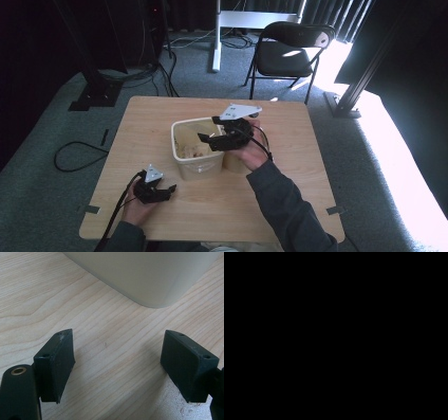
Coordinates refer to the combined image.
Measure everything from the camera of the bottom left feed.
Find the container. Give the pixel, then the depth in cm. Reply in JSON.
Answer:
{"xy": [152, 284], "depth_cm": 10.9}

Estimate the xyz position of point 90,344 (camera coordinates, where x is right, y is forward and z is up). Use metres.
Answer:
(-0.016, 0.112, -0.006)

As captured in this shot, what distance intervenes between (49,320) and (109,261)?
6.7 cm

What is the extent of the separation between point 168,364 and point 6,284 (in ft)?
0.490

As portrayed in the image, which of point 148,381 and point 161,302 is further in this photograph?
point 161,302

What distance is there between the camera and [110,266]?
0.402 ft

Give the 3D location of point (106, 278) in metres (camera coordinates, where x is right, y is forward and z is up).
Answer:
(-0.005, 0.135, 0.051)

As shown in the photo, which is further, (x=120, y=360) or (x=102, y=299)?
(x=102, y=299)

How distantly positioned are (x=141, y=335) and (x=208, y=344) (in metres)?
0.051

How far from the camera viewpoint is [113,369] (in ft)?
0.343

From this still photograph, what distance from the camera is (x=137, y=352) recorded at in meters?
0.112

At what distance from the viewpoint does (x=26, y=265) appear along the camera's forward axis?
5.71 inches

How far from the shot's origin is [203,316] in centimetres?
13.0

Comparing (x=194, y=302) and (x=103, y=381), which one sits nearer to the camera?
(x=103, y=381)

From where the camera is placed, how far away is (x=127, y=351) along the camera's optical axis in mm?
111

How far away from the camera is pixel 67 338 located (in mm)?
81

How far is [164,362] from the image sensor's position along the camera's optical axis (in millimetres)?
102

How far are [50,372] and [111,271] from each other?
0.096m
